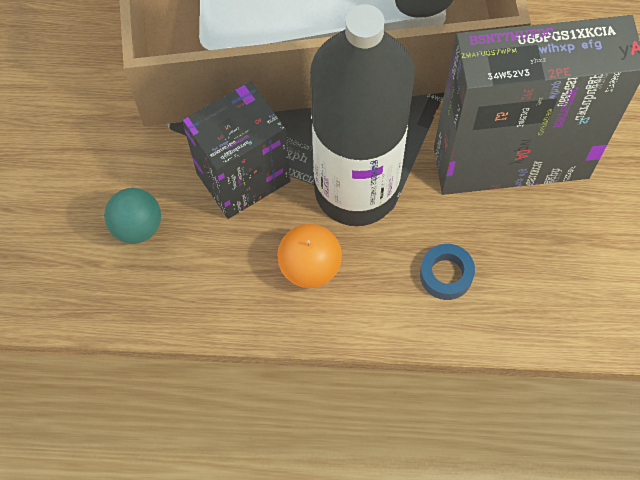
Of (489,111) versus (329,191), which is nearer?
(489,111)

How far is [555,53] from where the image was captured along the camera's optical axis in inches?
36.26

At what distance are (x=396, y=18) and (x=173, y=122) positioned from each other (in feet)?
0.856

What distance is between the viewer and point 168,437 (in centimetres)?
164.5

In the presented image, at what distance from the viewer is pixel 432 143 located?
1138 mm

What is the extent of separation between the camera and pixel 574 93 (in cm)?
94.0

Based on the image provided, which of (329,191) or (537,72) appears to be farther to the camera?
(329,191)

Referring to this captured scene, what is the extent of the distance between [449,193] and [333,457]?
0.652 metres

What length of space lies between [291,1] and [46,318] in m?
0.425

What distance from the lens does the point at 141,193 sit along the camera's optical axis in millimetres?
1065

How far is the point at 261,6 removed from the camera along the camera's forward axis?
3.833ft

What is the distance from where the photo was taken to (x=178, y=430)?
5.411ft

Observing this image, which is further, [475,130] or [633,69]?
[475,130]

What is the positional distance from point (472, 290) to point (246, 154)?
0.267 meters

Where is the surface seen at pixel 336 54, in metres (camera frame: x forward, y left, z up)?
(0.865, -0.013, 0.150)

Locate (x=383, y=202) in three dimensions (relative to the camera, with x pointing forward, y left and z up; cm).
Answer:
(106.7, -6.3, 3.7)

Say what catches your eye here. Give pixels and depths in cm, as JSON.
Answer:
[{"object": "ball", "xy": [132, 215], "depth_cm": 105.2}]

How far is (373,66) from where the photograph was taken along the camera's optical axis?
2.809 feet
